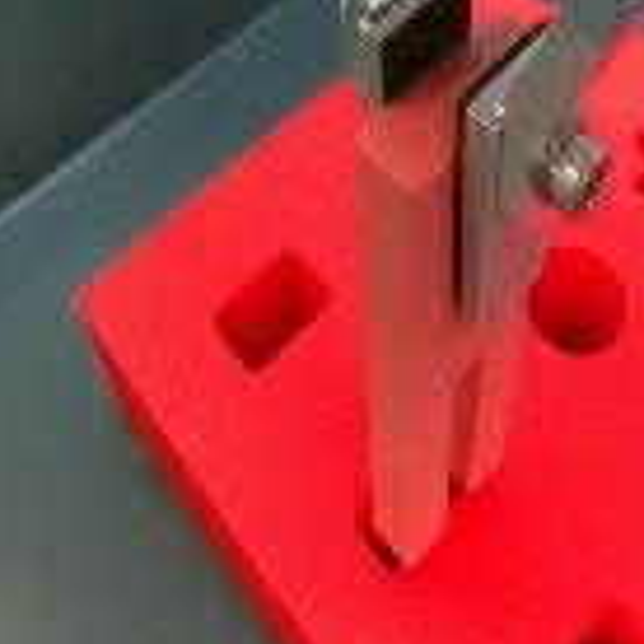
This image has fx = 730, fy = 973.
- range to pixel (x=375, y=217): 130mm
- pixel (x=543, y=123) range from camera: 109mm
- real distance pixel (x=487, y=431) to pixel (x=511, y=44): 83mm
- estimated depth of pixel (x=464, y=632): 190mm
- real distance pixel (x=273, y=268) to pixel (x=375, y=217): 128mm
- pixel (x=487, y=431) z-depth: 188mm
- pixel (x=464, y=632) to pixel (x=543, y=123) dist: 118mm
